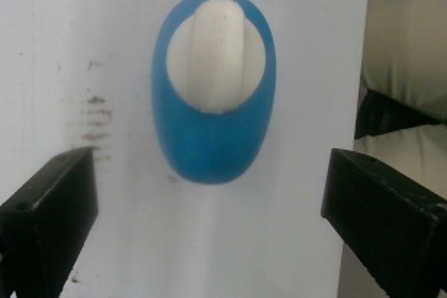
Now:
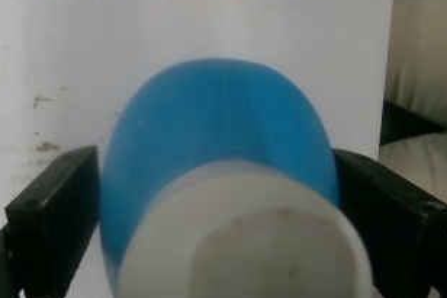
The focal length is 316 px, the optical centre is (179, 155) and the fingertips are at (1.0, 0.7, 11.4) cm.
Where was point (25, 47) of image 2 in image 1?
[85, 24]
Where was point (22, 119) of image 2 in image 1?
[78, 79]
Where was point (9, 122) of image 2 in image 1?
[68, 81]
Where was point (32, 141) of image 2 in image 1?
[85, 96]
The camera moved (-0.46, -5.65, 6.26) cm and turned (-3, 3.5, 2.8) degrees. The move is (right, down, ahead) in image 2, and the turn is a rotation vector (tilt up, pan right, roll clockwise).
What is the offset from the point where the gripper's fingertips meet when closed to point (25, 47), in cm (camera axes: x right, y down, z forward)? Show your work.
Match in image 1: (85, 24)
Lens distortion: small
Without the rotation = (85, 24) rotated by (3, -3.5, -2.8) degrees = (54, 7)
Parallax in y = 7 - 47 = -40 px
Pixels from centre = 7 - 155 = -148 px
Depth = (focal length * move down - pixels from centre * move ahead) / parallax = (316 * (-5.65) - (-148) * 6.26) / (-40) = (-1785.4 - (-926.48)) / (-40) = -858.92 / (-40) = 21.5 cm
Right of the camera = (x - centre x) * depth / focal length = (25 - 179) * 21.5 / 316 = -10.5 cm
Down from the camera = (y - centre y) * depth / focal length = (47 - 155) * 21.5 / 316 = -7.3 cm
From the fingertips = (right, down, depth) - fingertips = (-10.5, -7.3, 21.5) - (1.0, 0.7, 11.4) = (-11.5, -8.0, 10.1) cm
Between the fingers? no
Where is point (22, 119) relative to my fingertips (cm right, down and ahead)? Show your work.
Match in image 1: (78, 79)
Lens distortion: small
Without the rotation = (78, 79) rotated by (3, -3.5, -2.8) degrees = (51, 65)
Parallax in y = 65 - 119 = -54 px
Pixels from centre = 65 - 155 = -90 px
Depth = (focal length * move down - pixels from centre * move ahead) / parallax = (316 * (-5.65) - (-90) * 6.26) / (-54) = (-1785.4 - (-563.4)) / (-54) = -1222 / (-54) = 22.6 cm
Right of the camera = (x - centre x) * depth / focal length = (22 - 179) * 22.6 / 316 = -11.2 cm
Down from the camera = (y - centre y) * depth / focal length = (119 - 155) * 22.6 / 316 = -2.6 cm
From the fingertips = (right, down, depth) - fingertips = (-11.2, -2.6, 22.6) - (1.0, 0.7, 11.4) = (-12.2, -3.3, 11.2) cm
Between the fingers? no
